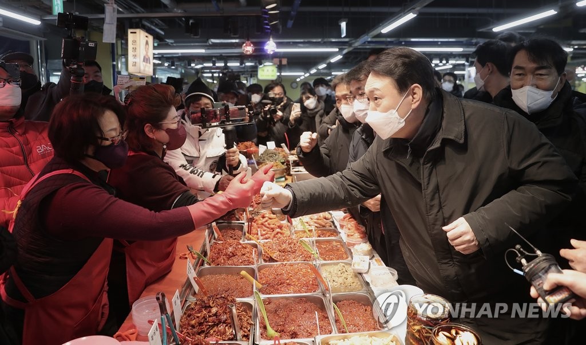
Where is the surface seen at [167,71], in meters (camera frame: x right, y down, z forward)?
(-9.33, -7.50, 27.06)

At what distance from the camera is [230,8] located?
12.4 metres

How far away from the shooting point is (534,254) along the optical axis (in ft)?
4.24

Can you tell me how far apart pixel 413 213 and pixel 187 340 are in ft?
4.34

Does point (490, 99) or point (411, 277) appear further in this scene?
point (490, 99)

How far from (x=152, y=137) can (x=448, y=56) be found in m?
19.9

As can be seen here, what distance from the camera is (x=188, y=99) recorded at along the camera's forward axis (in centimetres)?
367

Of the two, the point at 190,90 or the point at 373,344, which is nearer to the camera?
the point at 373,344

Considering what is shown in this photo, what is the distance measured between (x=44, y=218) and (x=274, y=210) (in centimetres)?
117

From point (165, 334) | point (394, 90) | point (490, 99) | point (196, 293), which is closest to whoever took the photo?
point (165, 334)

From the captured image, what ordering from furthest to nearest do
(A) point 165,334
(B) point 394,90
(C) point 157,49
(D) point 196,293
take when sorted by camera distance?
(C) point 157,49 → (D) point 196,293 → (B) point 394,90 → (A) point 165,334

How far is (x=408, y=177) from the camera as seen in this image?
1.94 m

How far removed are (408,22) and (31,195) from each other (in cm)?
1744

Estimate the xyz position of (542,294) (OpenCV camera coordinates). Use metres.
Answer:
(0.82, 0.40, 1.20)

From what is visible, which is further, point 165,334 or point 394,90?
point 394,90

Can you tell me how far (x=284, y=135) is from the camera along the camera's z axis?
7613 mm

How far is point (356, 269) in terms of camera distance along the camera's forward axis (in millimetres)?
2453

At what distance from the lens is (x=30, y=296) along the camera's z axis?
5.86ft

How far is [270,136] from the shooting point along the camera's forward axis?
7.68 m

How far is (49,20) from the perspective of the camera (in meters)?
9.78

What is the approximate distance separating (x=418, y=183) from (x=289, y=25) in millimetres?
12341

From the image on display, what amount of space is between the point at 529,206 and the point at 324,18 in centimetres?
1803

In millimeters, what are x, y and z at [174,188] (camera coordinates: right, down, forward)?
(-768, 102, 2369)
